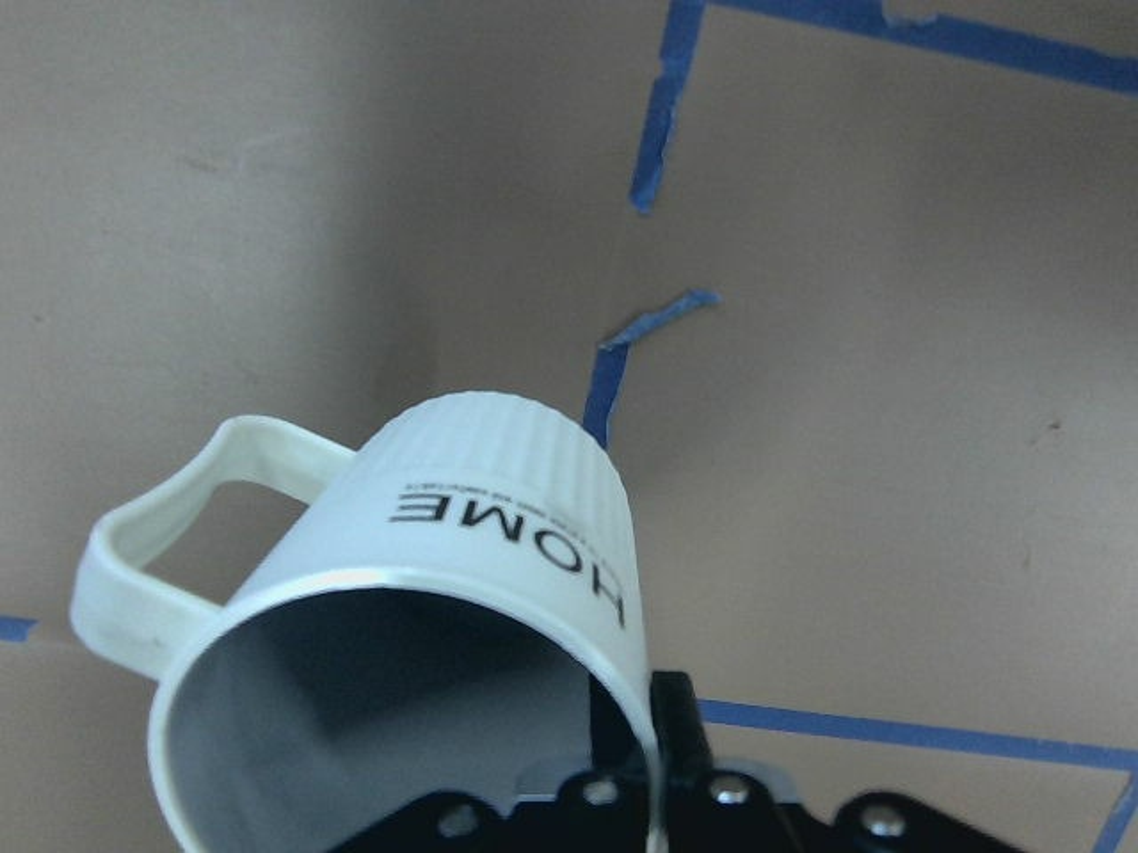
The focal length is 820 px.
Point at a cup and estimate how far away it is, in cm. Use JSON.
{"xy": [413, 647], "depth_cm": 20.8}
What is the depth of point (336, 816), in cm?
16.3
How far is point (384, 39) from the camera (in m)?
0.229
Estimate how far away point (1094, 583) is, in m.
0.297
